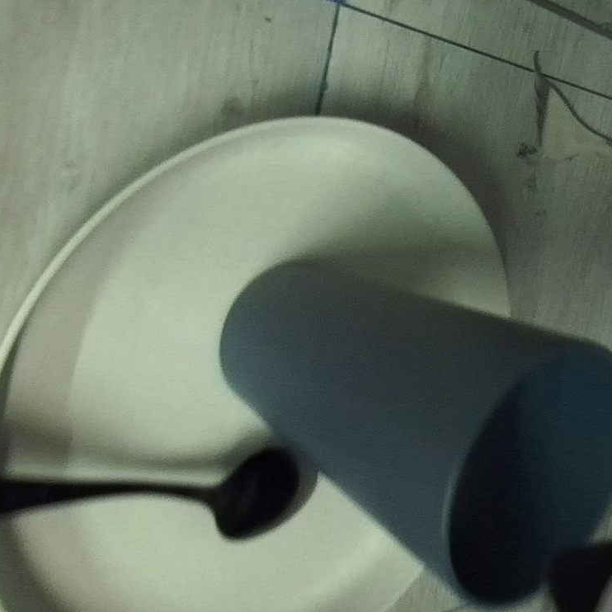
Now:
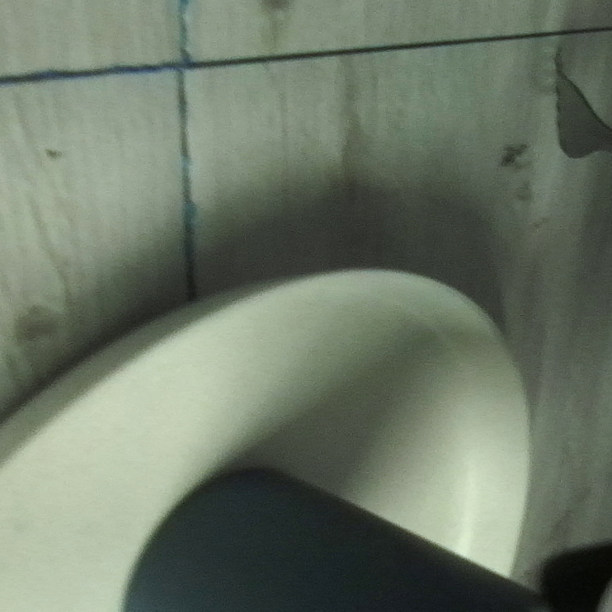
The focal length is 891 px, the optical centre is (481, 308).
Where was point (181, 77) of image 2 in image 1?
[338, 8]
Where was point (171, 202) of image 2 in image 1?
[315, 74]
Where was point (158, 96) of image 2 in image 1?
[324, 13]
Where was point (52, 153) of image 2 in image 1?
[267, 19]
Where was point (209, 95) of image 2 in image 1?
[349, 24]
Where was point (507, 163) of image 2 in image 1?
[521, 156]
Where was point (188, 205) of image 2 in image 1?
[324, 81]
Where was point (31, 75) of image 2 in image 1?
out of view
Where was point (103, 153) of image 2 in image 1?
[290, 30]
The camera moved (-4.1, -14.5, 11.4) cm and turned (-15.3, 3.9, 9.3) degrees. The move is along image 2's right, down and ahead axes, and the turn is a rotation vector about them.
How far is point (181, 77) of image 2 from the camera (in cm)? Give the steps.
Same point in image 1: (338, 8)
Lens distortion: small
Corrected for the turn = (338, 8) rotated by (15.3, -3.9, -9.3) degrees = (175, -259)
Shift in y = -259 - 77 = -336 px
Pixels from centre = -259 - 308 = -567 px
Depth = (focal length · move down - pixels from centre · move ahead) / shift = (891 · (-14.5) - (-567) · 11.4) / (-336) = (-12919.5 - (-6463.8)) / (-336) = -6455.7 / (-336) = 19.2 cm
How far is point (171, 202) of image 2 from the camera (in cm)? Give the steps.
Same point in image 1: (315, 74)
Lens distortion: small
Corrected for the turn = (315, 74) rotated by (15.3, -3.9, -9.3) degrees = (167, -172)
Shift in y = -172 - 202 = -374 px
Pixels from centre = -172 - 308 = -480 px
Depth = (focal length · move down - pixels from centre · move ahead) / shift = (891 · (-14.5) - (-480) · 11.4) / (-374) = (-12919.5 - (-5472)) / (-374) = -7447.5 / (-374) = 19.9 cm
